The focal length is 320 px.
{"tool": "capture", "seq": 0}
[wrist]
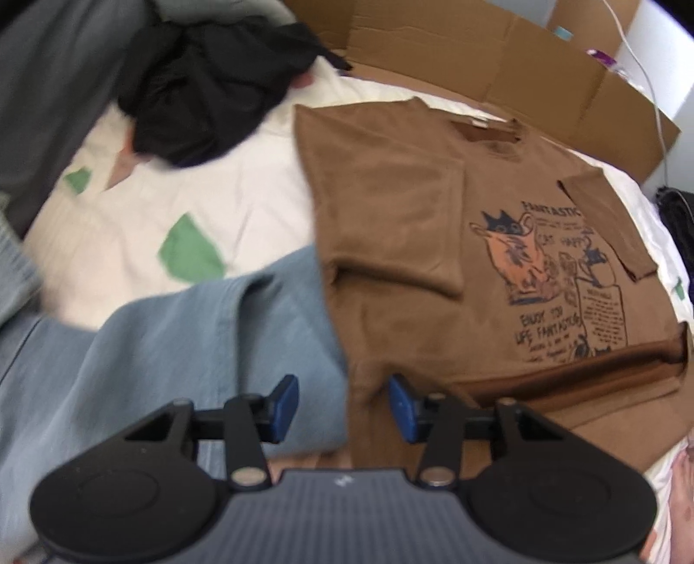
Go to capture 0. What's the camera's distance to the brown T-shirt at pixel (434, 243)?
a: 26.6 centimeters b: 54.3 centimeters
a
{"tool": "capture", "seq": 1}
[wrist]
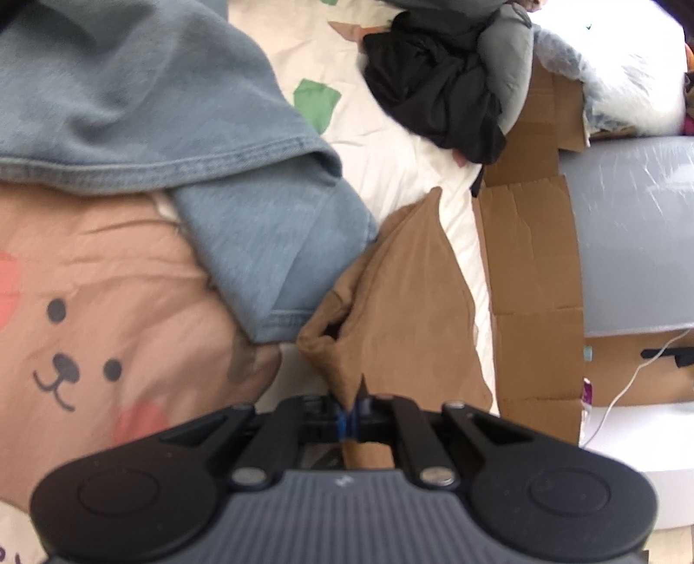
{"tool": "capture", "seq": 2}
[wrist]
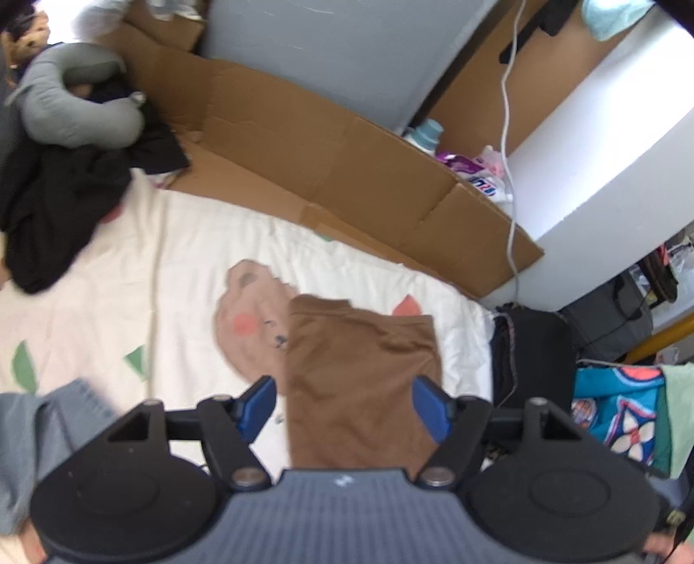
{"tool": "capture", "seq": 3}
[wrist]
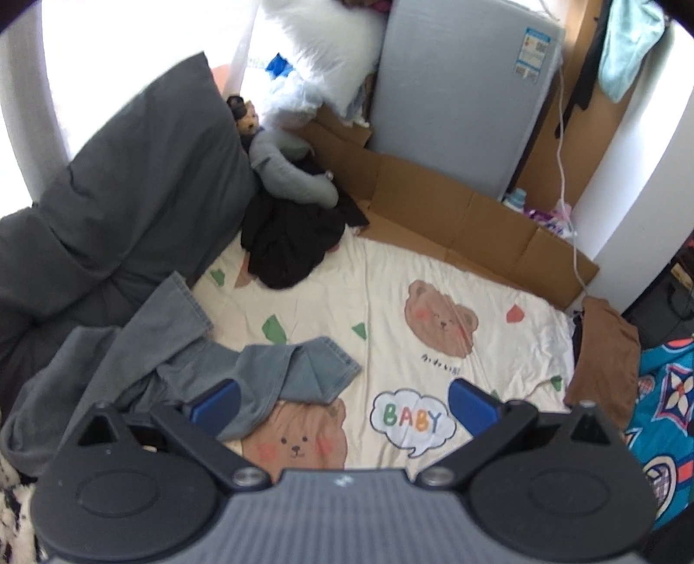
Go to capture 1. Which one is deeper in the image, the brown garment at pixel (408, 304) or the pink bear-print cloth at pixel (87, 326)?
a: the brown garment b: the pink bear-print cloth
a
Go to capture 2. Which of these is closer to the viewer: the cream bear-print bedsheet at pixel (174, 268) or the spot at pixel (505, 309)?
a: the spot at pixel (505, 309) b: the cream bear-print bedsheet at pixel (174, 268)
b
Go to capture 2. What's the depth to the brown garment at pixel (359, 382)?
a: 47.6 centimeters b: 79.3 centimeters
a
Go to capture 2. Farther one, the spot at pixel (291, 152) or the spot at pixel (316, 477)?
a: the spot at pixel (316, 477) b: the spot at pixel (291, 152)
b
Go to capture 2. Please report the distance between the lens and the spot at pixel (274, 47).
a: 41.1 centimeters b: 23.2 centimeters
a
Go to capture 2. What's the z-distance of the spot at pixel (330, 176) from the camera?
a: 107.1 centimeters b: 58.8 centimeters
b
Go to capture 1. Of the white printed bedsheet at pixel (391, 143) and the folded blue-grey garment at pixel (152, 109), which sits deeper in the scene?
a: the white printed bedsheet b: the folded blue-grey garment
a
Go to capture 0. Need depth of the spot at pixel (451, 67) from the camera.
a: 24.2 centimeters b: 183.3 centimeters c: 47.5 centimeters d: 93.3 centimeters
c
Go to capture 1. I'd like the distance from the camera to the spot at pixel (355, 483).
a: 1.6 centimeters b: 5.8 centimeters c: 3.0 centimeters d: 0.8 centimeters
b
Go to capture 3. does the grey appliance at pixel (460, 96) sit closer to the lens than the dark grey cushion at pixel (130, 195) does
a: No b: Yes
a
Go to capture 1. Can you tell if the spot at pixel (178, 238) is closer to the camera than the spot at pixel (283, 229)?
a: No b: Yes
b
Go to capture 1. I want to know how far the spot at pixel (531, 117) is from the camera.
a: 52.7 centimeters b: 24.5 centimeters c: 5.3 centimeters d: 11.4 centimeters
a
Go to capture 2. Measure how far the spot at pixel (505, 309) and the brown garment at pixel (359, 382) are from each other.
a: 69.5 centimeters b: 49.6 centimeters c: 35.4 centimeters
c
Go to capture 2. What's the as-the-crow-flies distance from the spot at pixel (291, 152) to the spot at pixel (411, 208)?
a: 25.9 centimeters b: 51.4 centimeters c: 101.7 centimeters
a
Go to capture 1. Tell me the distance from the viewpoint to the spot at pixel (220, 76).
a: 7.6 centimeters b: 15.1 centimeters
b
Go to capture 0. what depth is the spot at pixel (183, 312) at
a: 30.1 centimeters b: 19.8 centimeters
b
